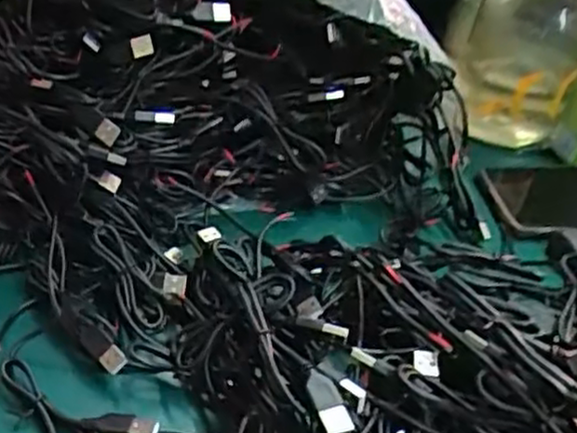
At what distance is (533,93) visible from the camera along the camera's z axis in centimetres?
63.0

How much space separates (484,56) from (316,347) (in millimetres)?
378

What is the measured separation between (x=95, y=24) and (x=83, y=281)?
0.161m

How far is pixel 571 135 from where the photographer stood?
0.644 m

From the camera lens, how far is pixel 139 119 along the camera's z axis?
1.513ft

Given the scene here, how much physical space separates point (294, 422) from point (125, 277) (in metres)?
0.140

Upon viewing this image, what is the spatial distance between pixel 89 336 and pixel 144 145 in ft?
0.495

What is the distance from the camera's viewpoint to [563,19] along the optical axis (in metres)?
0.607

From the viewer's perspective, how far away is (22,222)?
451 mm

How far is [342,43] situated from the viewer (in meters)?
0.555

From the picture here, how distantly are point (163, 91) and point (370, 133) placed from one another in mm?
163

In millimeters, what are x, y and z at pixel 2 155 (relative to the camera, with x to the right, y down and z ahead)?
(-176, -39, 428)

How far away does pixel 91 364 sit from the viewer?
39.6 centimetres

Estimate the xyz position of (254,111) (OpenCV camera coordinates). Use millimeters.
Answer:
(-26, -71, 517)

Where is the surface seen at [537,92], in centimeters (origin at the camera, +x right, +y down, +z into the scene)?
(18.4, -9.1, 62.4)

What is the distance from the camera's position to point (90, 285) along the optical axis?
42.2 cm

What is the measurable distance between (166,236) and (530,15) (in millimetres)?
344

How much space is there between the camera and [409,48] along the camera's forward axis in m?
0.577
